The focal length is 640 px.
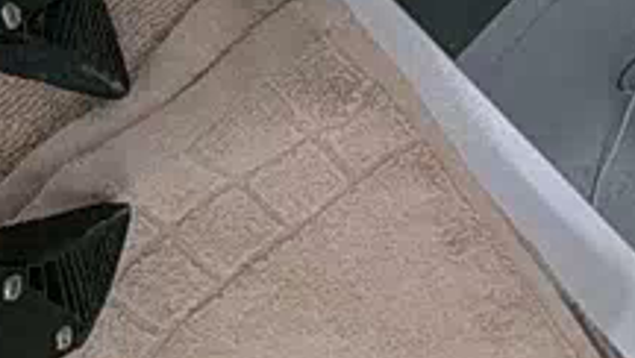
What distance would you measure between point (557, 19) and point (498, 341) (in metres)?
1.030

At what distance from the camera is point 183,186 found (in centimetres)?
22.0

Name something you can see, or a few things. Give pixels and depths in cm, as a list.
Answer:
- towel (348,338): 27.3 cm

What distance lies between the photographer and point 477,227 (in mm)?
258

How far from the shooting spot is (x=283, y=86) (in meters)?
0.212

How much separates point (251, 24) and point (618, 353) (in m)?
0.244

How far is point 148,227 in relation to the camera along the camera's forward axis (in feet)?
0.733

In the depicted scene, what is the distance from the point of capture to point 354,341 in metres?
0.275

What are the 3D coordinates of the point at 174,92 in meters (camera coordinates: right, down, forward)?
(-0.046, -0.028, 0.208)

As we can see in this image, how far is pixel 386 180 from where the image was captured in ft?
0.789

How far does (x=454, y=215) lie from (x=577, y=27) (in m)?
1.086

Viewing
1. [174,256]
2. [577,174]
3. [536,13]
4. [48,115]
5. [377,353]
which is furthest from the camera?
[577,174]

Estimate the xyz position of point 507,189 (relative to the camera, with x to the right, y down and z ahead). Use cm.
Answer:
(8.3, 0.4, 27.6)

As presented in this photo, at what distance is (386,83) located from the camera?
22.2cm

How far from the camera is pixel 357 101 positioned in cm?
22.0

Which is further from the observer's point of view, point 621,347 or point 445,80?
point 621,347

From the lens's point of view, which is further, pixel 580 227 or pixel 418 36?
pixel 580 227
